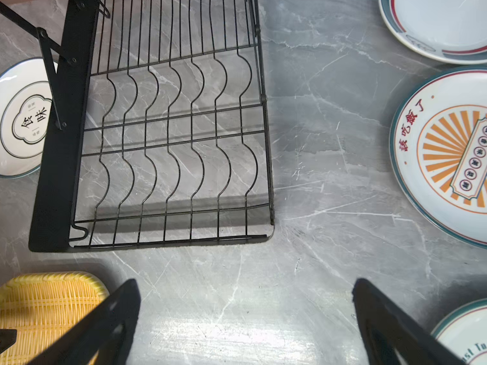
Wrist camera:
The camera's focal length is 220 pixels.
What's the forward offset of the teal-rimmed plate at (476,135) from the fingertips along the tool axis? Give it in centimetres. approximately 19.5cm
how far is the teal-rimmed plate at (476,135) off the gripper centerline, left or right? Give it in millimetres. right: 283mm
